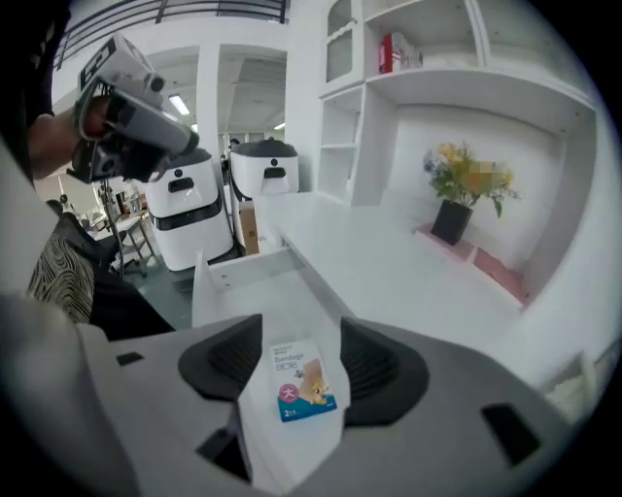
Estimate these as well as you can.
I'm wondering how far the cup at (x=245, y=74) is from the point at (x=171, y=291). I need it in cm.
No cup visible

Give the pixel coordinates of the small bandage packet.
(x=293, y=381)

